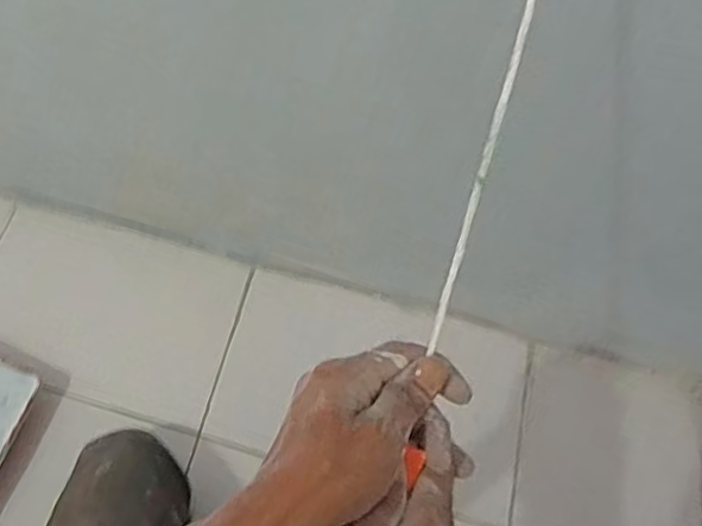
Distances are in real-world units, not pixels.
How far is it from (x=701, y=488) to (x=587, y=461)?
0.444 feet

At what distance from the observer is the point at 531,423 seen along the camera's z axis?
0.96 metres

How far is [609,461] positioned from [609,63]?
530 millimetres

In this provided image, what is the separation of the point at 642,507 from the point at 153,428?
2.009 ft

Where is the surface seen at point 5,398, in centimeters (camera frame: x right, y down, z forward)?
(-45.3, 17.9, 82.8)

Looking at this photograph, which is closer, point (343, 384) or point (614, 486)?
point (343, 384)

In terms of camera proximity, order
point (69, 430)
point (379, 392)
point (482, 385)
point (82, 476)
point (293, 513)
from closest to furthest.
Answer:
point (293, 513)
point (379, 392)
point (82, 476)
point (69, 430)
point (482, 385)

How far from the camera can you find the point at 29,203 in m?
1.02

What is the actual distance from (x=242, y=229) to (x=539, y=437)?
1.625ft

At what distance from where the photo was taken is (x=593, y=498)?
3.067 ft

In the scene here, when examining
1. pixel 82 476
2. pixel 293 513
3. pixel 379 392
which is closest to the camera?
pixel 293 513

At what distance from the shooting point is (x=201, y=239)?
106.6 centimetres

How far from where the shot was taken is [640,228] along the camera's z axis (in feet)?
2.71

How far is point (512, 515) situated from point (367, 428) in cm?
62.1

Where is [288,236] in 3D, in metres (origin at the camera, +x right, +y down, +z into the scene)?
(-0.098, -0.039, 1.033)

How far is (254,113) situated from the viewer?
3.259 ft

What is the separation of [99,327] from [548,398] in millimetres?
614

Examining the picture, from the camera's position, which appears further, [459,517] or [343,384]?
[459,517]

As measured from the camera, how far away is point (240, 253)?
105.7cm

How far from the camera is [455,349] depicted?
98.6 cm

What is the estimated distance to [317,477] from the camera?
36.1cm

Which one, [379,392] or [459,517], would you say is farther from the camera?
[459,517]

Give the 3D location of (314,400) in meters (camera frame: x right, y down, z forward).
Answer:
(-0.022, 0.077, 0.386)
